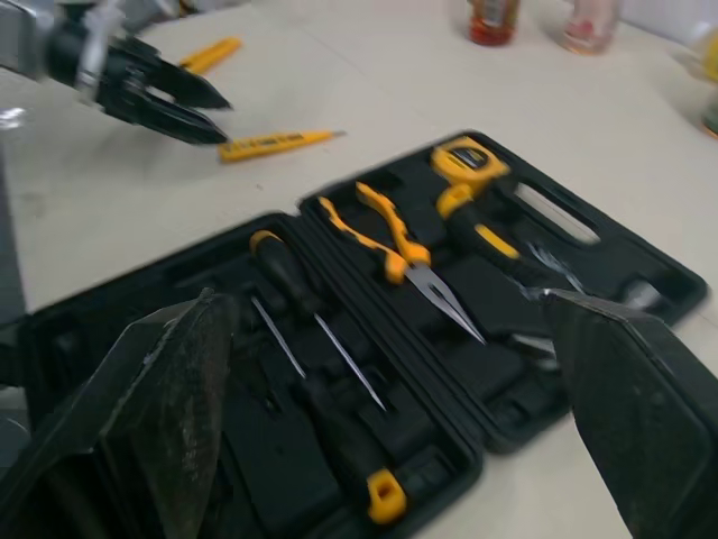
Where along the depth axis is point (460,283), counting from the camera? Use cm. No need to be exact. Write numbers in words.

twenty-nine centimetres

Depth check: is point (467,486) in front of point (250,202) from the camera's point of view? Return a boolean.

true

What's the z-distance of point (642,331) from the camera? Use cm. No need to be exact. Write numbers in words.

seven centimetres

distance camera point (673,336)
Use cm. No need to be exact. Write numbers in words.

seven centimetres

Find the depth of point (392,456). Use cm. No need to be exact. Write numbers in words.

twenty-three centimetres

